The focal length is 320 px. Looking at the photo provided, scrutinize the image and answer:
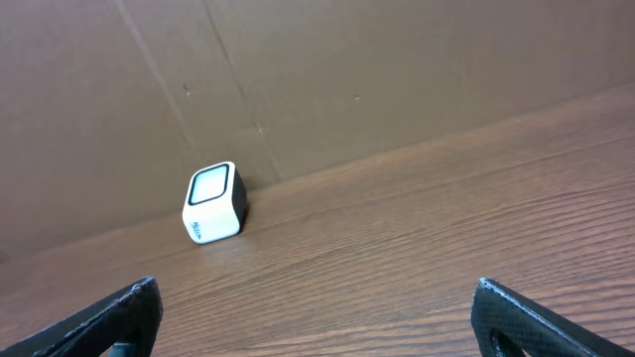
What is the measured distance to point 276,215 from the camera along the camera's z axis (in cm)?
54.1

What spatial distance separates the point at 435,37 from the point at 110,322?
0.578 metres

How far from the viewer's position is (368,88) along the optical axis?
0.572 meters

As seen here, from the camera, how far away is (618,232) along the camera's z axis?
0.965 ft

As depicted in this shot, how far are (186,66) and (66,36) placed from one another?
219 mm

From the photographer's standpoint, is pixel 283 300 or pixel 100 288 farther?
pixel 100 288

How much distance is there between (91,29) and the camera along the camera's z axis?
0.563 metres

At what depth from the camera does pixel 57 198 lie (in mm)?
739

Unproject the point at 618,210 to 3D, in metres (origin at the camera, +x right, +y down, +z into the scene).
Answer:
(0.301, 0.033, 0.316)

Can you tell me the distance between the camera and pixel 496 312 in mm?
81

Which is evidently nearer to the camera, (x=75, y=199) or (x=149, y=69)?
(x=149, y=69)

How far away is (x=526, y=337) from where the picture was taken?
0.070m

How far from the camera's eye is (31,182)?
0.726 m

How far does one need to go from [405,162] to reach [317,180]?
0.164m

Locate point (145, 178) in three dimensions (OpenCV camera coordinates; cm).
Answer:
(-36.5, 0.4, 69.3)

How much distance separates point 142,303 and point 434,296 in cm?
27.8

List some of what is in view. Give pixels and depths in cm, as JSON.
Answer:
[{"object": "brown cardboard wall", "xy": [347, 79], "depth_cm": 56.8}, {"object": "scanner", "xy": [213, 202], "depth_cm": 51.7}]

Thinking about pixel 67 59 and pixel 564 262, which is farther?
pixel 67 59
